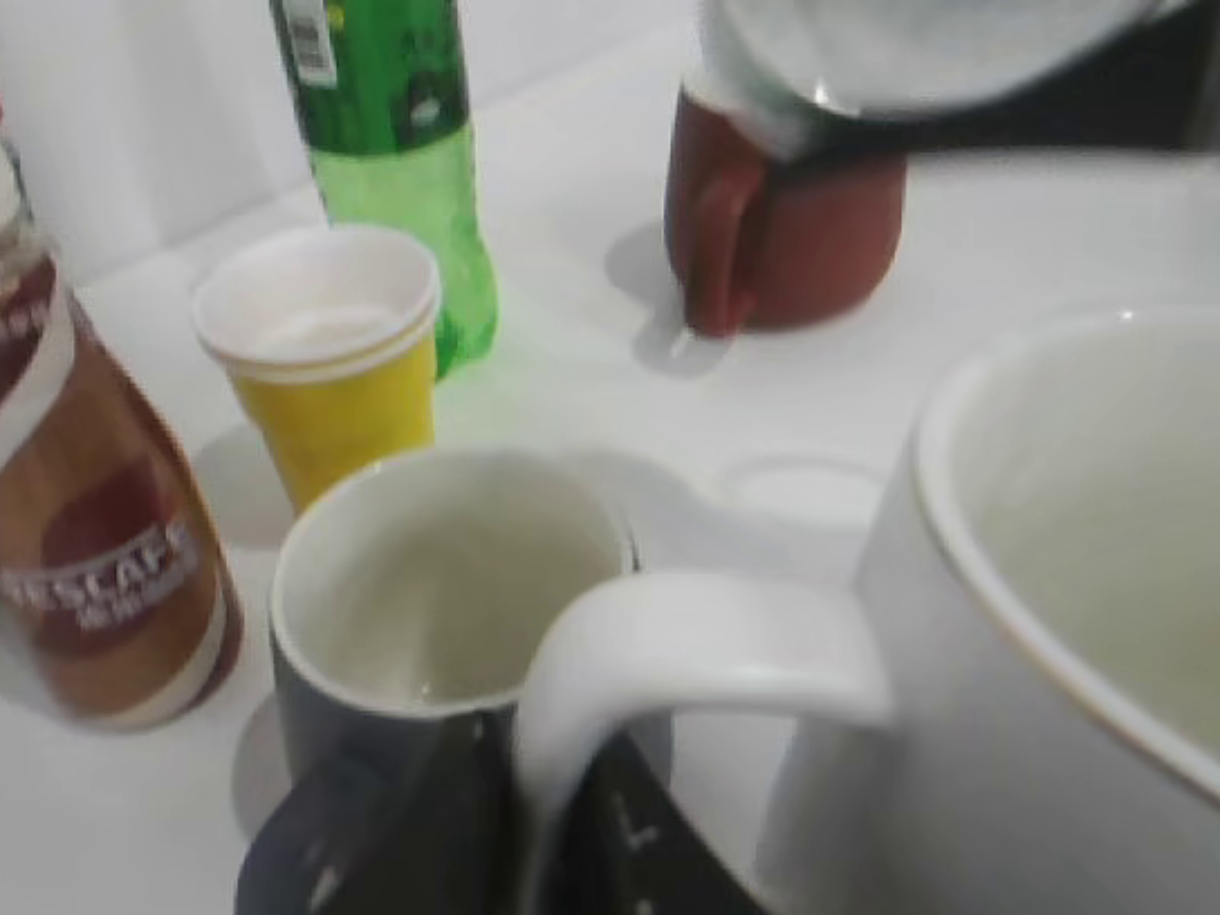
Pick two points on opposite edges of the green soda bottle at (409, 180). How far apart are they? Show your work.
Actual size ≈ 5.5 cm
Edges: (319, 193), (474, 171)
Size in the image = √((474 - 319)² + (193 - 171)²) = 157 px
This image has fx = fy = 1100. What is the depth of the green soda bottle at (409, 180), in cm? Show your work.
Distance = focal length × actual size / size in the image = 1100 × 5.5 / 157 = 38.5 cm
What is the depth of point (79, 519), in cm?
26.4
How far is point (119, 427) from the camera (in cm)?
26.5
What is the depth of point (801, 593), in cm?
9.6
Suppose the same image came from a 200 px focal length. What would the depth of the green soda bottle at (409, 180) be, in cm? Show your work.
Distance = focal length × actual size / size in the image = 200 × 5.5 / 157 = 7.0 cm
